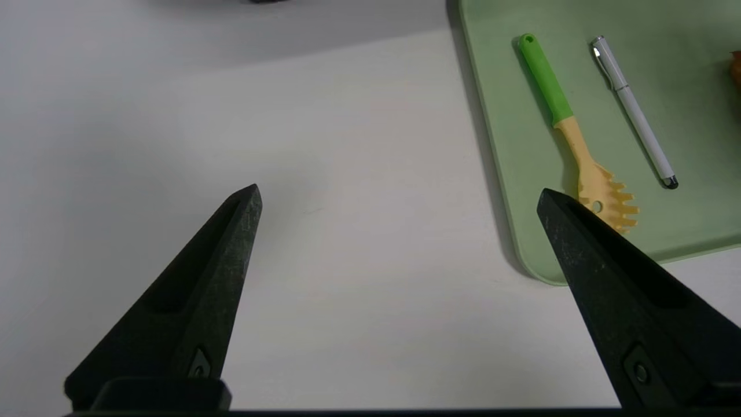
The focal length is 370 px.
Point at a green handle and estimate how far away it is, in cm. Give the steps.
Pixel: (531, 48)
Endpoints: (524, 34), (563, 119)
Apparent size = √((563 - 524)² + (119 - 34)²) = 94 px
Actual size ≈ 7.8 cm
Depth = focal length × actual size / apparent size = 370 × 7.8 / 94 = 30.7 cm
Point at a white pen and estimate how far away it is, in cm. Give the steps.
Pixel: (603, 54)
Endpoints: (595, 38), (672, 189)
Apparent size = √((672 - 595)² + (189 - 38)²) = 169 px
Actual size ≈ 13.8 cm
Depth = focal length × actual size / apparent size = 370 × 13.8 / 169 = 30.2 cm
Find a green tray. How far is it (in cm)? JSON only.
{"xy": [672, 38], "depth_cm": 31.6}
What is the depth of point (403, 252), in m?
0.293
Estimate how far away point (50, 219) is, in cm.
28.5
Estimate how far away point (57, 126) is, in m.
0.291
